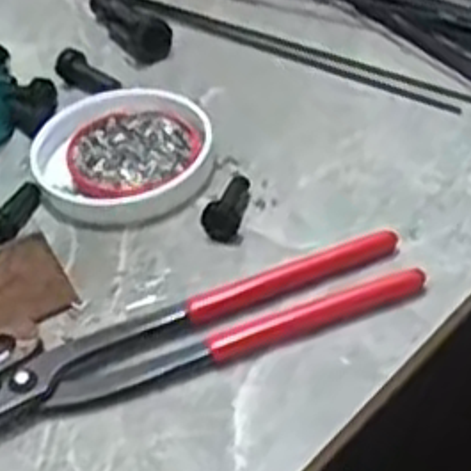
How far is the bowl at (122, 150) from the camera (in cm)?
54.6
